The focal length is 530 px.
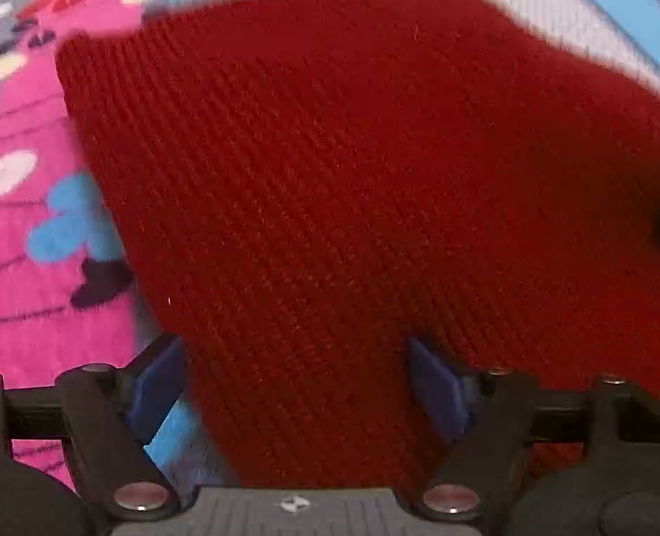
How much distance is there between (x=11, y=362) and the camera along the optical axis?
0.685 feet

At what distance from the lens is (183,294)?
173 mm

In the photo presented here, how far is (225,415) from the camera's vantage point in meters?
0.15

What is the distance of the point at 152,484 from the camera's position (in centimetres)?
6.3

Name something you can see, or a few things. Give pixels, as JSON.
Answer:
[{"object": "red knitted garment", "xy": [385, 183]}]

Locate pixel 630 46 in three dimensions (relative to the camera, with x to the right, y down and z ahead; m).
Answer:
(0.253, -0.175, 0.355)

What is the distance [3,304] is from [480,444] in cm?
23.6

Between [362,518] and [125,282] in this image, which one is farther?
[125,282]

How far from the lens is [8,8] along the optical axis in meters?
0.38

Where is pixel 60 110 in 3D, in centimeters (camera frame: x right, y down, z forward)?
(-17.7, -10.1, 30.0)

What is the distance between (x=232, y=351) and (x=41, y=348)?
121 millimetres

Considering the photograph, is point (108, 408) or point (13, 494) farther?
point (108, 408)

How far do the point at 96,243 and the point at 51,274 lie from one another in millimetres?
28

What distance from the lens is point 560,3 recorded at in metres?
0.39

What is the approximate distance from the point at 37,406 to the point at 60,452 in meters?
0.13

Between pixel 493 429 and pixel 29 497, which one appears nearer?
pixel 29 497

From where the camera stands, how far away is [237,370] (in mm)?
149

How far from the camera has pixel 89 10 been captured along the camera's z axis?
0.37 m
